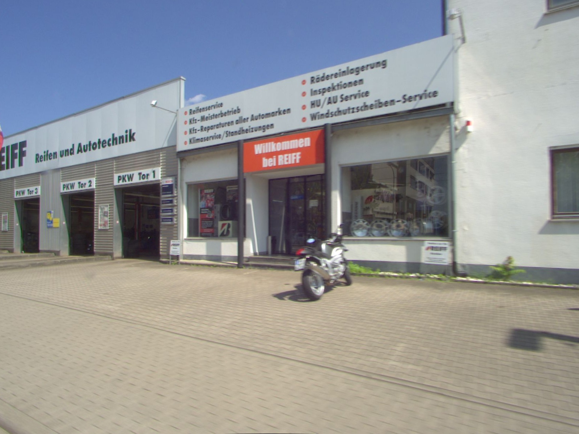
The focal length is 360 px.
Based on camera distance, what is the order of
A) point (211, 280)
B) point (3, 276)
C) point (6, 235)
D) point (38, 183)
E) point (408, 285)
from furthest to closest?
point (6, 235) → point (38, 183) → point (3, 276) → point (211, 280) → point (408, 285)

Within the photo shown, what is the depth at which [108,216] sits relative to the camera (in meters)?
15.2

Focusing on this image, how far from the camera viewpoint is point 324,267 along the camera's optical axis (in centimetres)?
666

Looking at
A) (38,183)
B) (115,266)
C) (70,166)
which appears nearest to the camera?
(115,266)

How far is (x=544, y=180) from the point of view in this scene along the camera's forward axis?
7.85 meters

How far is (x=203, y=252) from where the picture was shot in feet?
40.9

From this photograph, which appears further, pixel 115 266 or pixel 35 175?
pixel 35 175

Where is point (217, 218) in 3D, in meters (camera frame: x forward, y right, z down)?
(13.61, -2.80, 0.07)

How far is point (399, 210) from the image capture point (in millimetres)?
19683

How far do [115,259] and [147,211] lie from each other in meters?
14.0

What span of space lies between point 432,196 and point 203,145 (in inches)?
295

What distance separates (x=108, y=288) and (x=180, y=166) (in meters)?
5.87

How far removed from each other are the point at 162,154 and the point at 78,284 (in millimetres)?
6564

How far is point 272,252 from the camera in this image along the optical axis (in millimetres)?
12110

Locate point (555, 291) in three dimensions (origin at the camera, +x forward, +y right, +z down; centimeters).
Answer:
(702, 501, 136)

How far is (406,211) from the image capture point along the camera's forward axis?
19.5 metres

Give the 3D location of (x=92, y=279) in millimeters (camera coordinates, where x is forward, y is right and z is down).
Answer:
(9124, -5234, 1595)

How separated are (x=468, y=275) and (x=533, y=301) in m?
1.97

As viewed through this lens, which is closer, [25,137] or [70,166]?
[70,166]

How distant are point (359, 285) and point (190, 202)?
7922 millimetres

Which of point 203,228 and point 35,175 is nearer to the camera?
point 203,228

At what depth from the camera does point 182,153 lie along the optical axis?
1274 centimetres

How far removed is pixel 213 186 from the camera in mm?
14464
